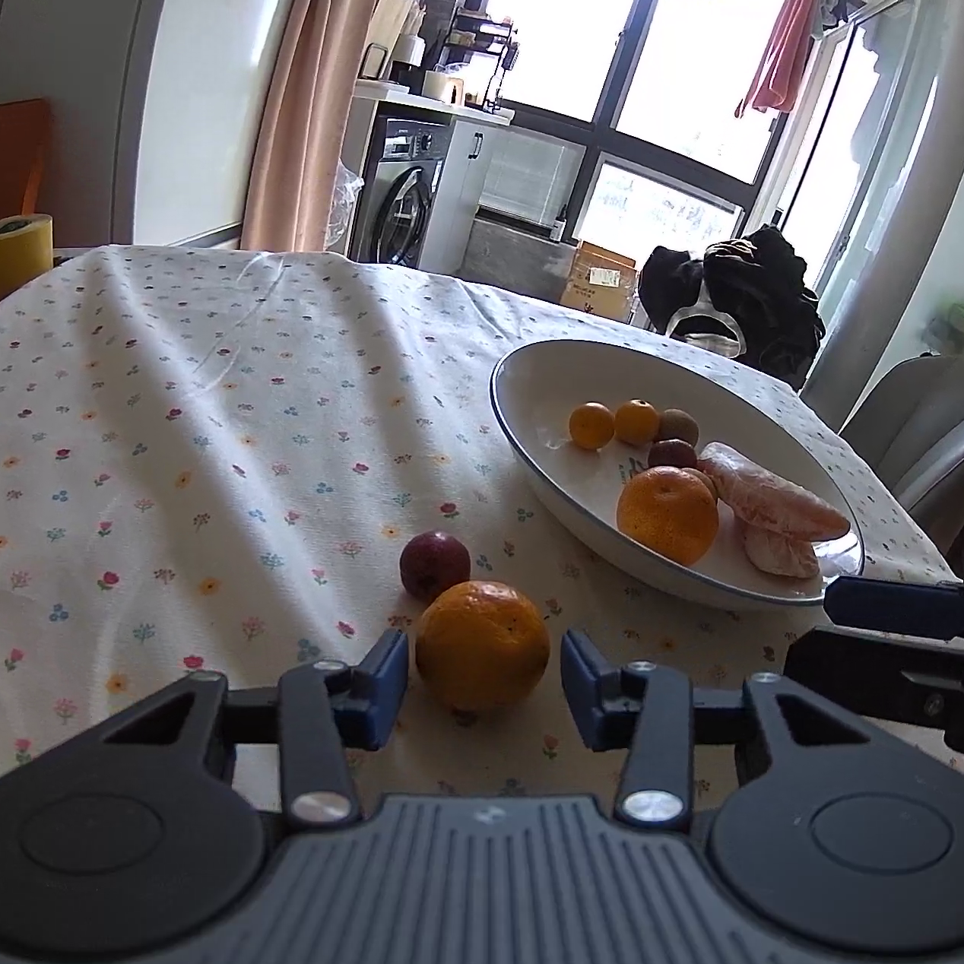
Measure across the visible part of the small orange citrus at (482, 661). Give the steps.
Actual size ≈ 3.6 cm
Endpoints: (482, 581), (482, 710)
Size in pixels = 710 - 581 = 129 px
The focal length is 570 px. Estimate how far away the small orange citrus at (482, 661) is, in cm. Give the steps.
Distance = focal length × actual size / size in pixels = 570 × 3.6 / 129 = 15.9 cm
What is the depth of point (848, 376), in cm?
112.8
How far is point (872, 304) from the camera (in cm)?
103.3
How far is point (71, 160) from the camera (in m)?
0.60
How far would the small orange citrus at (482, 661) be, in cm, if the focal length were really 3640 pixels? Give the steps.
Distance = focal length × actual size / size in pixels = 3640 × 3.6 / 129 = 101.6 cm
